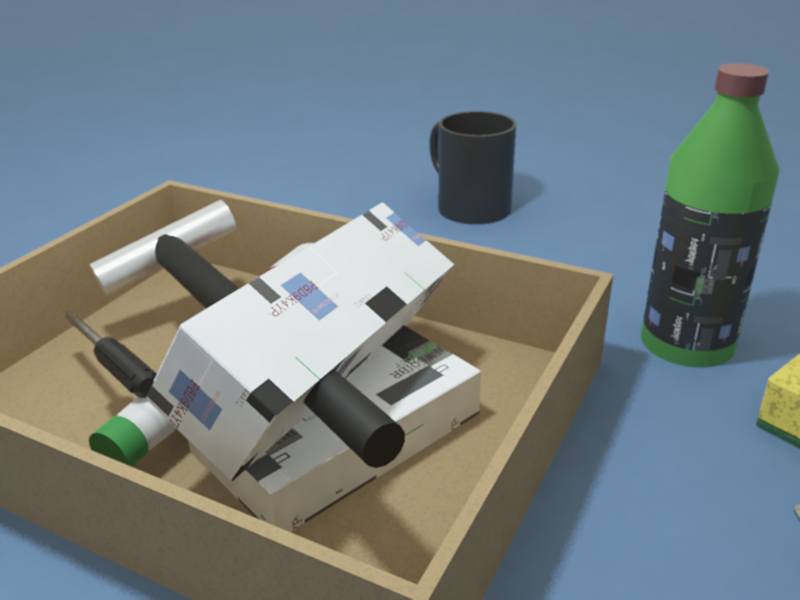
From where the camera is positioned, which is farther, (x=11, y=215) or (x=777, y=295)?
(x=11, y=215)

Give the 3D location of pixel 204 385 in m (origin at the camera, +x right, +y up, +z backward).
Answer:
(-0.099, -0.043, -0.397)

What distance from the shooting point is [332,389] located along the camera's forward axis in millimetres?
403

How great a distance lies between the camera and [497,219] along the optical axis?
2.583 feet

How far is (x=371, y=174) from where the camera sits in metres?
0.902

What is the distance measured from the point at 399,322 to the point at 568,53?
983mm

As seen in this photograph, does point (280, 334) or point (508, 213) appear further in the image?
point (508, 213)

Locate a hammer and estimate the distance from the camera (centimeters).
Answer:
(212,287), 51.5 centimeters

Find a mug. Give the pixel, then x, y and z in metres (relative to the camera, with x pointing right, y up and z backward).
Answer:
[474,166], at (0.072, 0.128, -0.752)

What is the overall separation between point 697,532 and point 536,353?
184 mm

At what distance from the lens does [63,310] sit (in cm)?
61.9

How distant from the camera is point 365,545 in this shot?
43.4 cm

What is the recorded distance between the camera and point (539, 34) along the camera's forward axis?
1478 millimetres

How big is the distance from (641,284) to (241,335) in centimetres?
40.1

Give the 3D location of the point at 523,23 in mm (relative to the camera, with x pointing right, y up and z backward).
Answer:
(246, 552, -1562)

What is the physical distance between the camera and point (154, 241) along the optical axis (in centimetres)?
59.0

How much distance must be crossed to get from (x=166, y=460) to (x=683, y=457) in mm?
326

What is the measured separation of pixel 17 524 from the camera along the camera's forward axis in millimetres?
456

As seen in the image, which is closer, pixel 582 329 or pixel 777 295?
pixel 582 329
